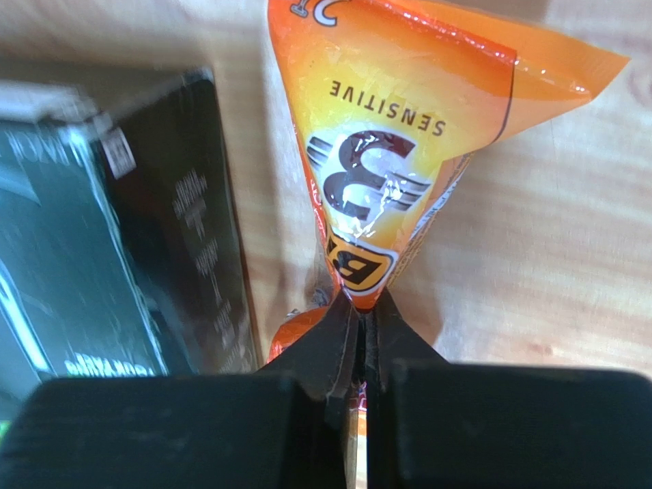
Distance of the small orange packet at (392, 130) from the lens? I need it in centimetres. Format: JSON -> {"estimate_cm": 9.8}
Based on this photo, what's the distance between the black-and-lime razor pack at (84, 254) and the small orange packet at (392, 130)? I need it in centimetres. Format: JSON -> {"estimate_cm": 8.1}
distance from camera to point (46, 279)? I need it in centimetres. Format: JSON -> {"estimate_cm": 12.4}
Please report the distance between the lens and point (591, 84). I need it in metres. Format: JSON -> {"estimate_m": 0.095}
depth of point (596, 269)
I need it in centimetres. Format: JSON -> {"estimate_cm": 13.5}
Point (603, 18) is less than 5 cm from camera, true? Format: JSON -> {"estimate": false}
